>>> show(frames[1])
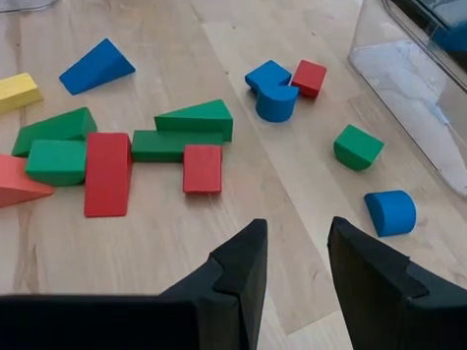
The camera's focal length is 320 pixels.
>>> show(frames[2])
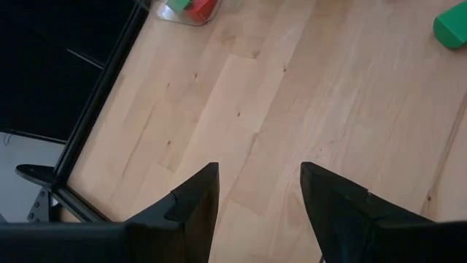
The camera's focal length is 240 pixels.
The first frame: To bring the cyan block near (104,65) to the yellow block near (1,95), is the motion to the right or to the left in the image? left
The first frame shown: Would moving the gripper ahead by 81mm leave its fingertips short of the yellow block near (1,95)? Yes
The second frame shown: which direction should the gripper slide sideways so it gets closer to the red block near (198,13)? left
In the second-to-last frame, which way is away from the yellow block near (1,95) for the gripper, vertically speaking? down
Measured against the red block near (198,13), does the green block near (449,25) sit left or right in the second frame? right
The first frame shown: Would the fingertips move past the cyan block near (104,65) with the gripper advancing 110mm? No
